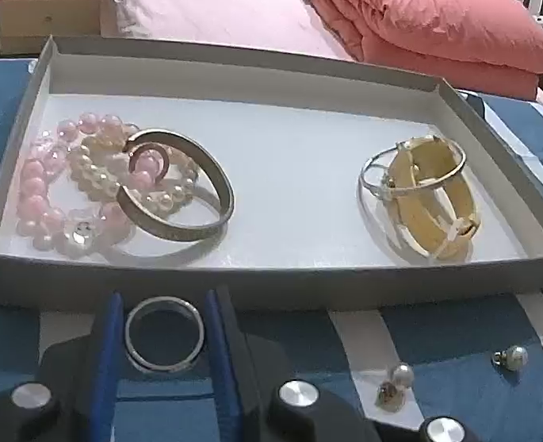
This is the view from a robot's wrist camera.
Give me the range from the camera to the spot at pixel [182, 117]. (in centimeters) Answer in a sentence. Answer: Its depth is about 31.9 cm.
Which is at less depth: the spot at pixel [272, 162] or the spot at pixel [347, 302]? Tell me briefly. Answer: Should be the spot at pixel [347, 302].
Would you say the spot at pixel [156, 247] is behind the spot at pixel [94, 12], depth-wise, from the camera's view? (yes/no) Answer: no
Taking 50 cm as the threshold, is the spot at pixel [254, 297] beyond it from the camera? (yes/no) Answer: no
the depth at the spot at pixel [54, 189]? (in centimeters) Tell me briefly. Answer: 23.7 cm.
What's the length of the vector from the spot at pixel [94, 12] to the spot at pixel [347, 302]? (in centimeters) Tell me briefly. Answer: Approximately 183.2 cm.
